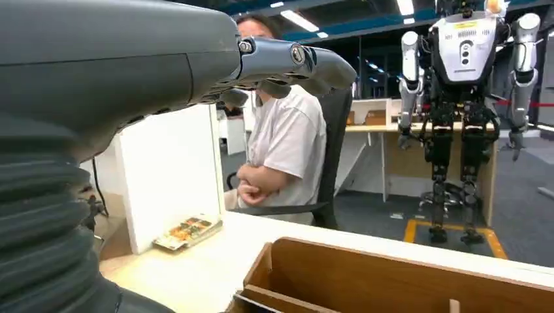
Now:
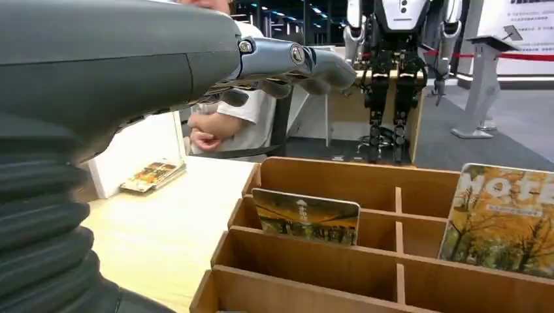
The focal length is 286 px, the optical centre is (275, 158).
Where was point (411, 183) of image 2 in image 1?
[476, 296]
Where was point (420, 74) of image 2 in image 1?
[490, 125]
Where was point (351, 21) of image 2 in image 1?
[407, 75]
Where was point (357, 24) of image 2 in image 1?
[413, 77]
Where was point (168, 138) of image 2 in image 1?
[209, 191]
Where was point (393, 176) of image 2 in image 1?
[447, 281]
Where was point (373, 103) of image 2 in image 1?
[435, 157]
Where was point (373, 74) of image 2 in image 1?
[433, 126]
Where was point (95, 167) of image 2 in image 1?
[132, 221]
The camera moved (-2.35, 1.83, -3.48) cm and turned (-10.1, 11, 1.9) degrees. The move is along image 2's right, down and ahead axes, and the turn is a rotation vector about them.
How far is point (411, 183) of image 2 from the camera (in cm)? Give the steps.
Match in image 1: (476, 296)
Lens distortion: small
Corrected for the turn = (476, 296) rotated by (10.1, -11, -1.9) degrees = (397, 223)
Shift in y = 223 - 183 = 40 px
Pixels from centre = 223 - 158 = 65 px
Depth = (focal length * move down - pixels from centre * move ahead) / shift = (286 * 1.83 - 65 * (-3.48)) / 40 = (523.38 - (-226.2)) / 40 = 749.58 / 40 = 18.7 cm
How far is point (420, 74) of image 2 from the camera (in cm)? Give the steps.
Match in image 1: (490, 125)
Lens distortion: small
Corrected for the turn = (490, 125) rotated by (10.1, -11, -1.9) degrees = (418, 73)
Shift in x = 418 - 420 = -2 px, too small to triangulate
Depth ≈ 189.7 cm
